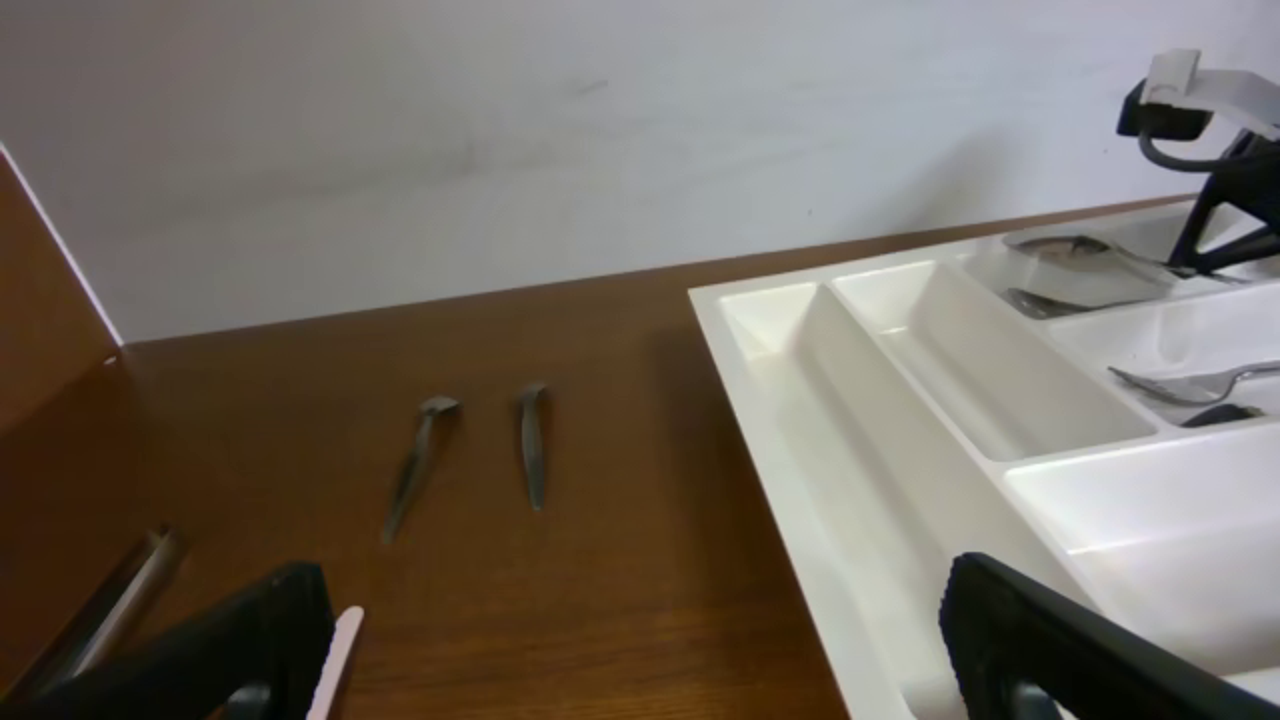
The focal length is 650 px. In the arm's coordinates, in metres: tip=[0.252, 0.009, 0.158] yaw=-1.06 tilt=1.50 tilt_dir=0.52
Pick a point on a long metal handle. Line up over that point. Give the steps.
Long metal handle: at (531, 431)
Where the gripper would land: below the image
Offset right in the image: about -0.097 m
Offset up in the image: about 0.278 m
Image right, in the arm's axes = (cos(yaw), sin(yaw)) = (cos(-1.06), sin(-1.06)) = (0.489, -0.872)
Image up, in the arm's axes = (-sin(yaw), cos(yaw)) = (0.872, 0.489)
Move = offset right * image right + offset up * image up = -0.097 * (0.489, -0.872) + 0.278 * (0.872, 0.489) = (0.195, 0.221) m
New position = tip + move = (0.252, 0.009) + (0.195, 0.221) = (0.447, 0.230) m
Distance to move = sqrt(0.195^2 + 0.221^2) = 0.295 m
Lined up to begin with (within 0.02 m)? 0.295 >= 0.02, so no
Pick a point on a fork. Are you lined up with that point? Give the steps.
Fork: at (1193, 391)
Where the gripper would land: below the image
Offset right in the image: about 0.287 m
Offset up in the image: about 0.236 m
Image right, in the arm's axes = (cos(yaw), sin(yaw)) = (cos(-1.06), sin(-1.06)) = (0.489, -0.872)
Image up, in the arm's axes = (-sin(yaw), cos(yaw)) = (0.872, 0.489)
Move = offset right * image right + offset up * image up = 0.287 * (0.489, -0.872) + 0.236 * (0.872, 0.489) = (0.346, -0.135) m
New position = tip + move = (0.252, 0.009) + (0.346, -0.135) = (0.598, -0.126) m
Distance to move = sqrt(0.346^2 + (-0.135)^2) = 0.371 m
Lined up (within 0.02 m)? 0.371 >= 0.02, so no
